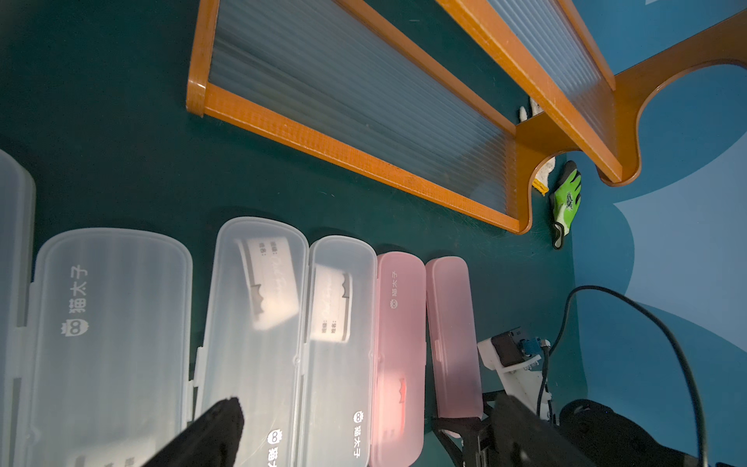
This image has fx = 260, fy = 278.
- Forward distance along the gripper's pointing direction, fingertips to the labelled case at (x=400, y=281) in cm? Round it.
= 19
- What is the depth value of the logo at (x=74, y=326) in cm? Round it.
= 15
- For alignment with the labelled case at (x=400, y=281), what lateral step should the arm take in cm? Round it. Count right as positive.
= 3
- Identify whether the logo at (x=74, y=326) is left or right of the gripper in the image.
= left
